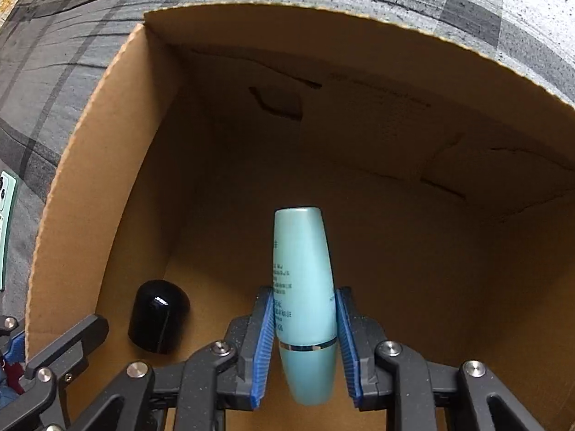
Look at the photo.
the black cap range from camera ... 14.4 cm
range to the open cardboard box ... 9.1 cm
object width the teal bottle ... 2.4 cm
